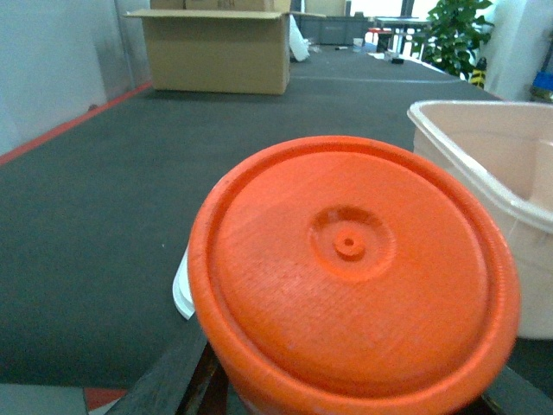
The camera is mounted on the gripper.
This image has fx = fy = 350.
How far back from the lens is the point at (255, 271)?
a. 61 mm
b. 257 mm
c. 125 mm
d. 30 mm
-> a. 61 mm
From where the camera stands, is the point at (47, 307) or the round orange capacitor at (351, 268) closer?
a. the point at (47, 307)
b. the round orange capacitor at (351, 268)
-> b. the round orange capacitor at (351, 268)
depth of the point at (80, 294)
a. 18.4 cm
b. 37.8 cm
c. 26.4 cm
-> b. 37.8 cm
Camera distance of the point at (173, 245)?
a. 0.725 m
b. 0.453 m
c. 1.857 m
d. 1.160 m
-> b. 0.453 m
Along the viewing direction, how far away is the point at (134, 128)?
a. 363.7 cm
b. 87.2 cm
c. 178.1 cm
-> b. 87.2 cm
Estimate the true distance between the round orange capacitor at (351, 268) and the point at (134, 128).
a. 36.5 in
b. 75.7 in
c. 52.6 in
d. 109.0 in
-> a. 36.5 in
